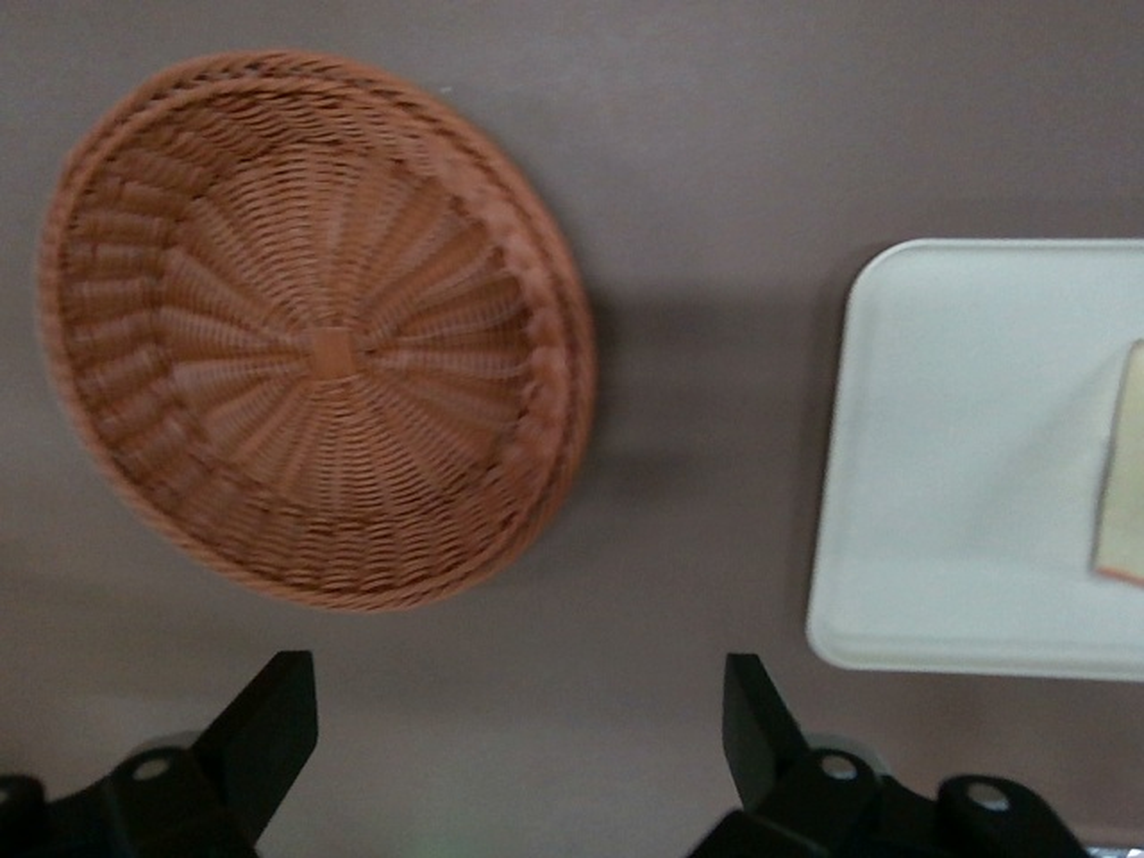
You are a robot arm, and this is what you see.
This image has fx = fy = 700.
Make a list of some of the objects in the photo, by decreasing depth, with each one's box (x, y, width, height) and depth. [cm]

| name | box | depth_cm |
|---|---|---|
| brown wicker basket | [39, 52, 556, 558] | 39.1 |
| white plastic tray | [808, 240, 336, 439] | 38.2 |

